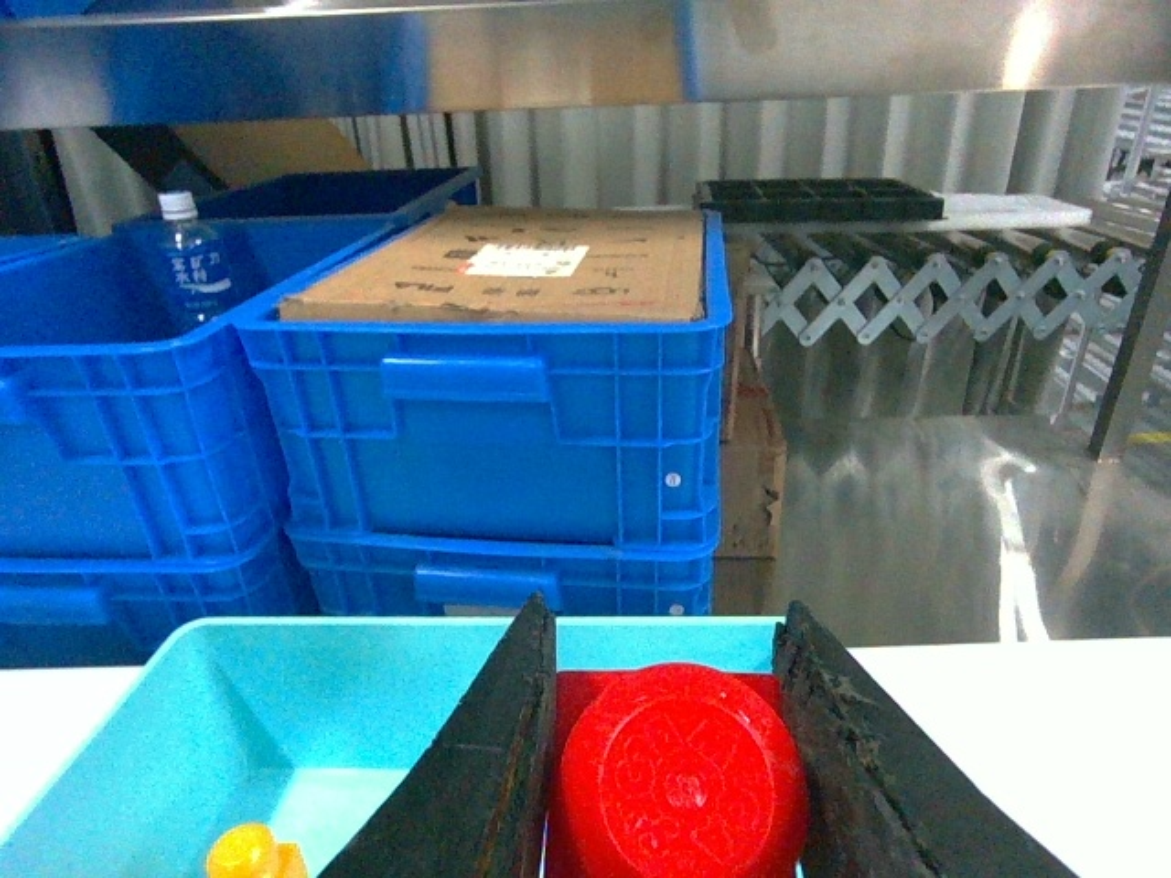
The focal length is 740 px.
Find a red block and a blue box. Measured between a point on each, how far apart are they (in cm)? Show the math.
Red block: at (677, 780), depth ≈ 7.5 cm
Blue box: at (220, 705), depth ≈ 37.8 cm
Gap across the image ≈ 22.3 cm
Depth gap = 37.8 − 7.5 = 30.3 cm
Distance = √(gap across the image² + depth gap²) = √(22.3² + 30.3²) = 37.6 cm
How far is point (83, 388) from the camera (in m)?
0.446
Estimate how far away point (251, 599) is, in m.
0.521
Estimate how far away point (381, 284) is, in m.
0.562
